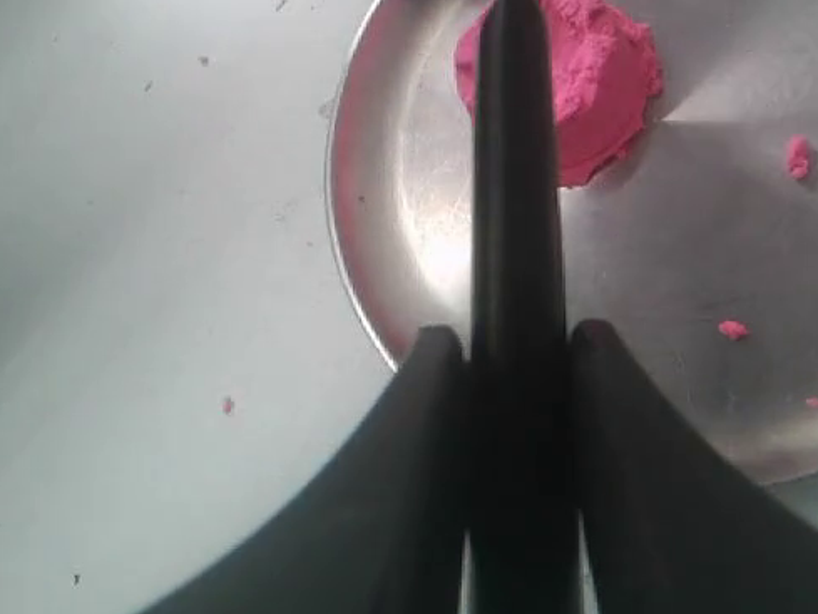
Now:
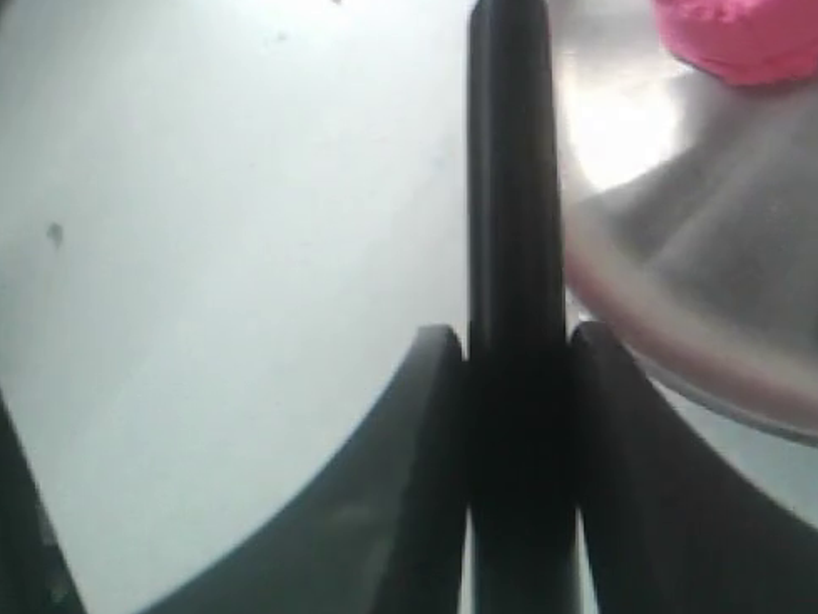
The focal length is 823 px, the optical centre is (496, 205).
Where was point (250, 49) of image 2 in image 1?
[116, 92]
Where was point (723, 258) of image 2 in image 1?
hidden
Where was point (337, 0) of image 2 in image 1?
[205, 61]
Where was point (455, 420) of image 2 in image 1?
on the gripper
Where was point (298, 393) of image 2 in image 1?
[126, 414]
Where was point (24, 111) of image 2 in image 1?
out of view
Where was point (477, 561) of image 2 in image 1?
on the gripper
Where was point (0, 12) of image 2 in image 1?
out of view
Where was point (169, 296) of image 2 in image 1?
[7, 316]
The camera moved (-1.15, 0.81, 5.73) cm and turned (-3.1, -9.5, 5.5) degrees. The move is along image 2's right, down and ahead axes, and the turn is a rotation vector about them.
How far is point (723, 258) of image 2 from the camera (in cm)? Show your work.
Match in image 1: hidden, so can't triangulate
Depth ≈ 23.2 cm
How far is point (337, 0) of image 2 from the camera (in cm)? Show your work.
Match in image 1: (205, 61)
Lens distortion: small
With the camera's turn undone = (205, 61) rotated by (3.1, 9.5, -5.5) degrees = (335, 43)
Shift in y = 43 - 0 = 43 px
Pixels from centre = 43 - 205 = -162 px
Depth = (focal length × move down - pixels from centre × move ahead) / shift = (823 × 0.81 - (-162) × 5.73) / 43 = (666.63 - (-928.26)) / 43 = 1594.89 / 43 = 37.1 cm
